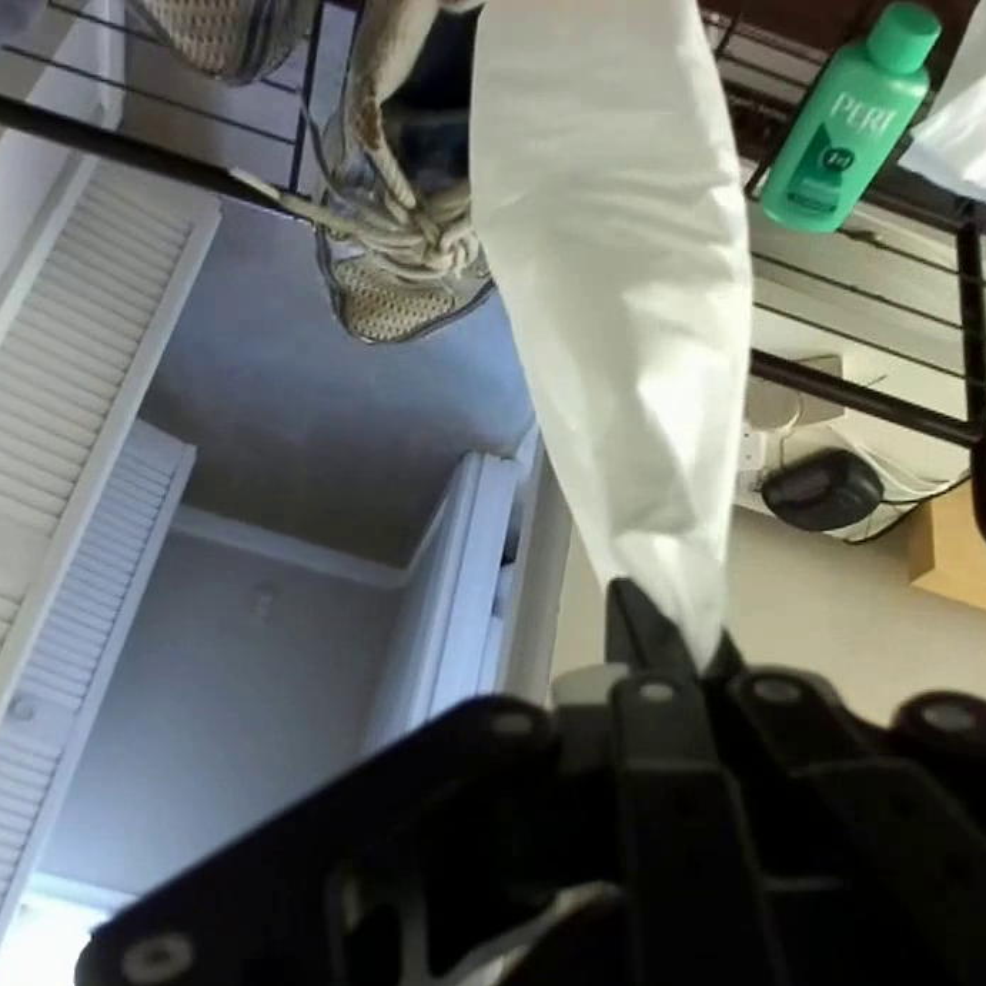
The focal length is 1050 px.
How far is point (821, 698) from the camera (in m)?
0.127
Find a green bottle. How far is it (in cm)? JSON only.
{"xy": [845, 131], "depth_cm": 42.2}
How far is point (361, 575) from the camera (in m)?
3.204
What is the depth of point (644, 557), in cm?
15.4
